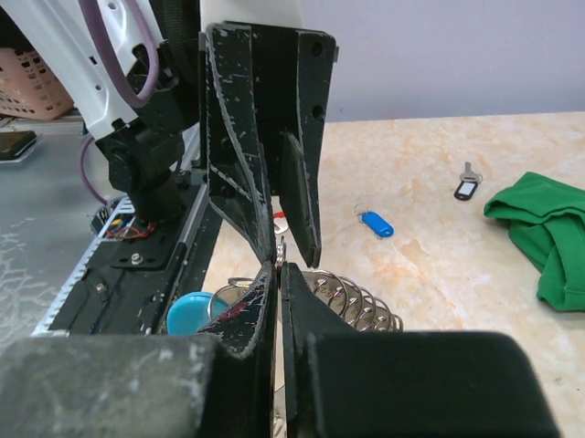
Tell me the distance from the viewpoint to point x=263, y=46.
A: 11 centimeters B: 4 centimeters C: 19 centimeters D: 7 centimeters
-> C
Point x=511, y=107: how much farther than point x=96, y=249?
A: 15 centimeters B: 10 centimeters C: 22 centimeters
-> C
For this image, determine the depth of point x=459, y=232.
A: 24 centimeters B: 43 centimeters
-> B
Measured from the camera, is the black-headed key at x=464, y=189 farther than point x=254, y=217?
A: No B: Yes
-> B
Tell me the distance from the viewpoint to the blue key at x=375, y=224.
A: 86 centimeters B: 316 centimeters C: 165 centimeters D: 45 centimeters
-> D
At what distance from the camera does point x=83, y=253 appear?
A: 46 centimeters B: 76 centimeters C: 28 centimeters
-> A
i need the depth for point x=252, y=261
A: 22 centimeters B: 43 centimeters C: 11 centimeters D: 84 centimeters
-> B
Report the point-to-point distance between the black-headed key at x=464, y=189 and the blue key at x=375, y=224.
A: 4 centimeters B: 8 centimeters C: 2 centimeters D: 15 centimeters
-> D
